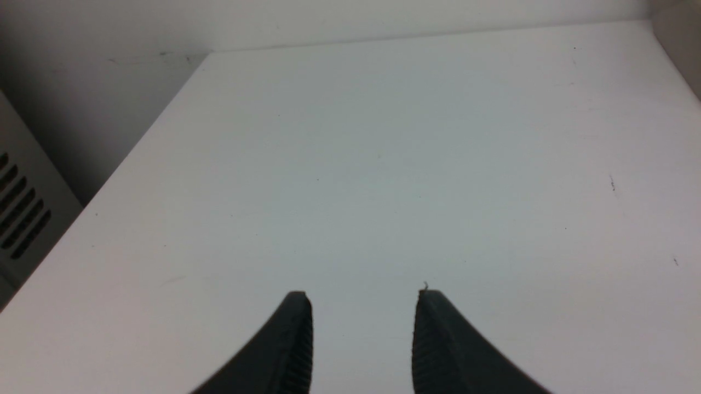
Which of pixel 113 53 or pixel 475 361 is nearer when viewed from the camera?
pixel 475 361

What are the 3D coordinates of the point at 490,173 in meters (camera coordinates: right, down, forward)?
(0.102, -0.022, 0.368)

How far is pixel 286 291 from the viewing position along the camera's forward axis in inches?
12.25

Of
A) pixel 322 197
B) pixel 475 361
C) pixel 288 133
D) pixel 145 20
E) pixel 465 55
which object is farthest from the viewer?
pixel 145 20

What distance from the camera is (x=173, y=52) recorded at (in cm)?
61.6

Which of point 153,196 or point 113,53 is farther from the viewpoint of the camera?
point 113,53

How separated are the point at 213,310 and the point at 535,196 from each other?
22.8 cm

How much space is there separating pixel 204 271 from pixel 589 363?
0.237 m

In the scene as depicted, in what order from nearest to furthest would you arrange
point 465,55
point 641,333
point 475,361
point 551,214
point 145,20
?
point 475,361 → point 641,333 → point 551,214 → point 465,55 → point 145,20

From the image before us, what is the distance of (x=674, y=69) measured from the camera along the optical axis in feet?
1.436

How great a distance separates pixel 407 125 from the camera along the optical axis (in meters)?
0.430

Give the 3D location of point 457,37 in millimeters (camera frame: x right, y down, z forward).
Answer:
(114, -181, 541)

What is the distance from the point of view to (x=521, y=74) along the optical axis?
46.7 cm

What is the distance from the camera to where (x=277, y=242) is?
1.131 ft

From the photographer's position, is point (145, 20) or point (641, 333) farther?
point (145, 20)

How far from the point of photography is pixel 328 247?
33.4 centimetres

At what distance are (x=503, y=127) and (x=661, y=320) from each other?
19.6 centimetres

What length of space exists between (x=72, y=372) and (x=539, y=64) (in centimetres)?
45.2

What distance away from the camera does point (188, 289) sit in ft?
1.062

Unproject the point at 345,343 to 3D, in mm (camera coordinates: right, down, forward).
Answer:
(-4, 79, 278)

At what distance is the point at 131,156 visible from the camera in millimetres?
454

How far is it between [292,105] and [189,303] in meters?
0.236

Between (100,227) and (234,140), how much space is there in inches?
5.26
